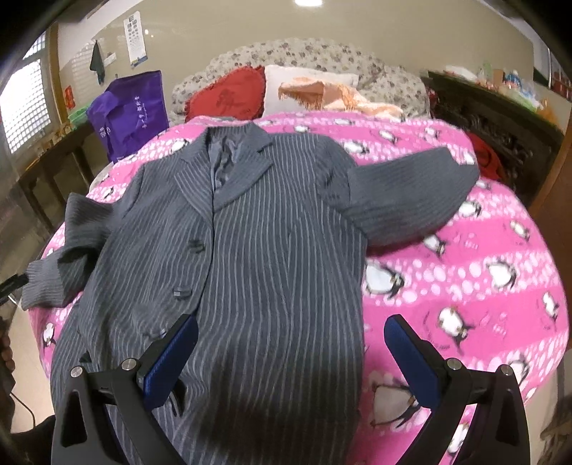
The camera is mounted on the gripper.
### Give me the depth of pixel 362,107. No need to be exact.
Around 0.62m.

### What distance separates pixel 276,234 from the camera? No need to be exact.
Roughly 0.27m from the viewpoint.

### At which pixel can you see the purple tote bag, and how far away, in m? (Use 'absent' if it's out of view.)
134,113, 0.54m

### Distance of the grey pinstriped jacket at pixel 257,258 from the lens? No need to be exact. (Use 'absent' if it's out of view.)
Depth: 0.25m.

